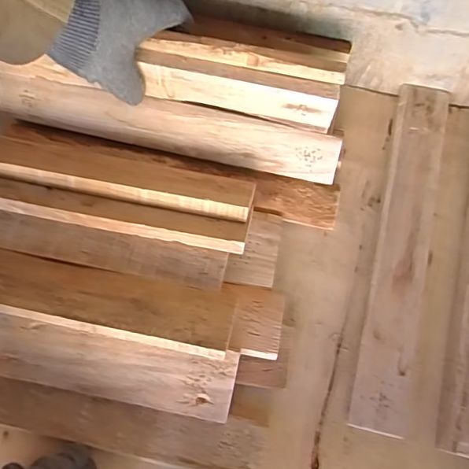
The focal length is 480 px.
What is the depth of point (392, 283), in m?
0.458
